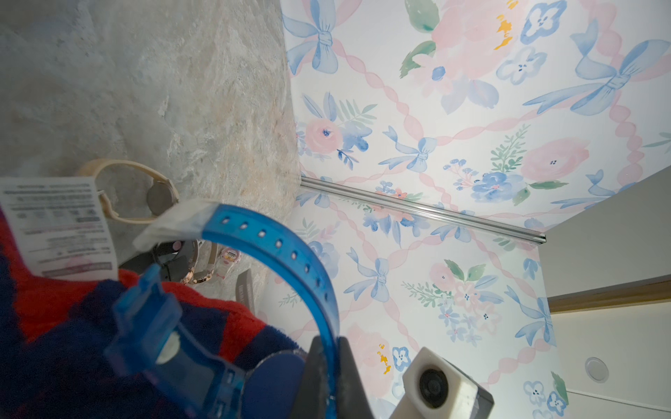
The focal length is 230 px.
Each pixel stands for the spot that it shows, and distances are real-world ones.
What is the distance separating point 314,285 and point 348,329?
28.70 inches

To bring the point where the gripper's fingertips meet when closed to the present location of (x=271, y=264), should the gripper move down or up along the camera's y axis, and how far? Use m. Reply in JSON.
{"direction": "up", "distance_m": 0.035}

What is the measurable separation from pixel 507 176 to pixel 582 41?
1.150 feet

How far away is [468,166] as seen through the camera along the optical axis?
2.293 ft

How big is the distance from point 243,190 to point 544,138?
27.87 inches

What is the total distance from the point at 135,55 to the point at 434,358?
0.307 m

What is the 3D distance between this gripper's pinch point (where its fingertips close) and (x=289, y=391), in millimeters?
25

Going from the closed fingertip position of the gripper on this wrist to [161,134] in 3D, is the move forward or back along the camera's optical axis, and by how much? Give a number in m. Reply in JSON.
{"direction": "forward", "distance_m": 0.137}

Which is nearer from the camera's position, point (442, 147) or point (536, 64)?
point (536, 64)

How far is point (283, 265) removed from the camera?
75 millimetres

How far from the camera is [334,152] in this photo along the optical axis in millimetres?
767

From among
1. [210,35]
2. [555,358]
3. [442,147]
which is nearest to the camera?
[210,35]

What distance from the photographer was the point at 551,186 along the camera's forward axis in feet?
2.265

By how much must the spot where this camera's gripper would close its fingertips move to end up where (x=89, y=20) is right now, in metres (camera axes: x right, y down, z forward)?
(-0.162, -0.172, 0.062)

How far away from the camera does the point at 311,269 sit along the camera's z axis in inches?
3.15

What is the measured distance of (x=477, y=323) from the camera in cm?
75.3

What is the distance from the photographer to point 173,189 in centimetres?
22.9

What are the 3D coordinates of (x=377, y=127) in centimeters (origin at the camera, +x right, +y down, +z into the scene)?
(13.0, -22.3, 65.0)

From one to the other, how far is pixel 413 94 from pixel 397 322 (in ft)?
2.037

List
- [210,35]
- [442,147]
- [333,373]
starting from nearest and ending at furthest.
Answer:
1. [333,373]
2. [210,35]
3. [442,147]

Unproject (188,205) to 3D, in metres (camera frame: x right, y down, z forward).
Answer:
(-0.047, -0.002, 0.077)

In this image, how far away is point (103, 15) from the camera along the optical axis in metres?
0.164

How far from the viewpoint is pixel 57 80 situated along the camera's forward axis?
0.484ft

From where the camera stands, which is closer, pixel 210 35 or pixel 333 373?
pixel 333 373

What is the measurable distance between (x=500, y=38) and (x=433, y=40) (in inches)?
4.59

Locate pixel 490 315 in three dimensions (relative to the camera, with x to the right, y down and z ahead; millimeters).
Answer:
(522, 311, 763)

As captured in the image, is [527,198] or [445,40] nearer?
[445,40]
